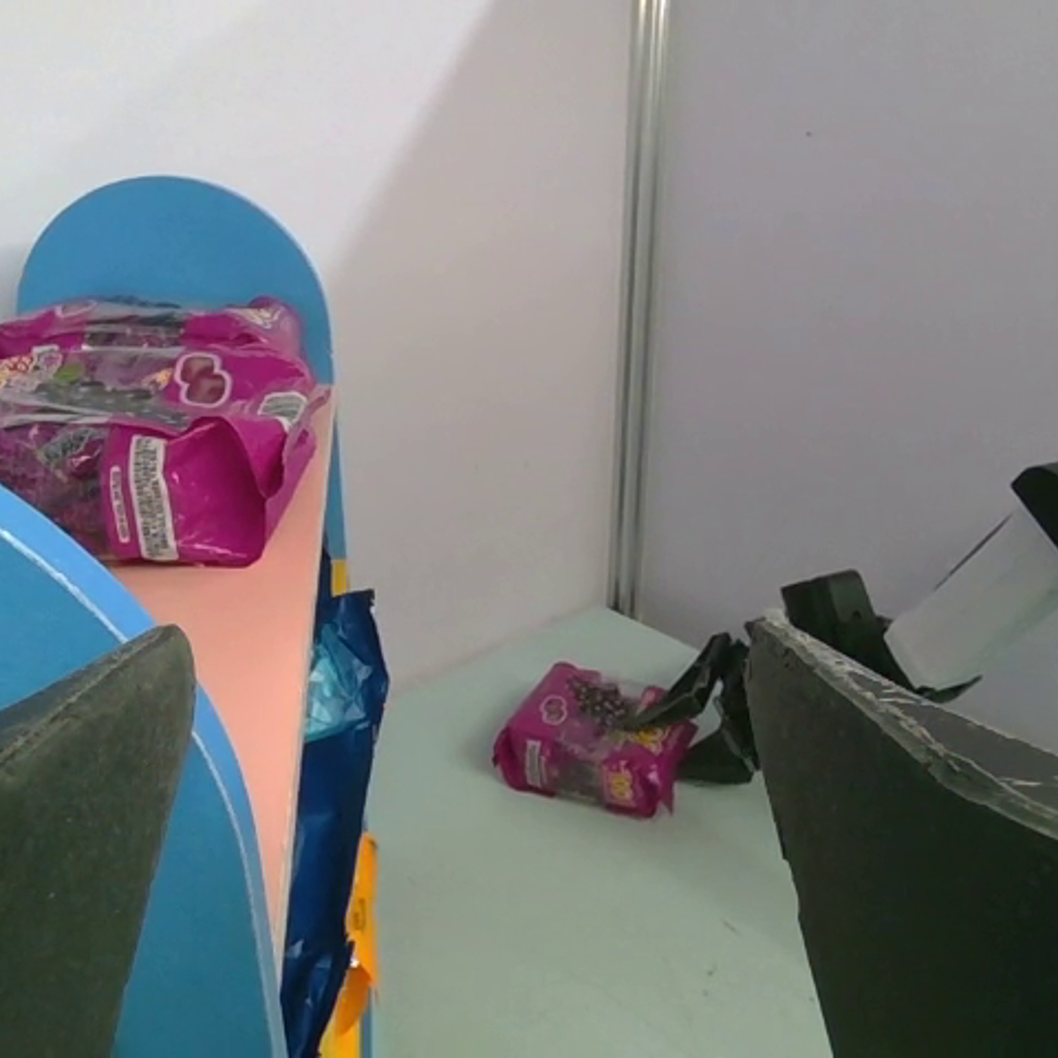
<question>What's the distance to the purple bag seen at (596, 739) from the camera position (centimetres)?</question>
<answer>85.8 centimetres</answer>
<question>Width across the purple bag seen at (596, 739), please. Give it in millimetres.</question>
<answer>162 millimetres</answer>
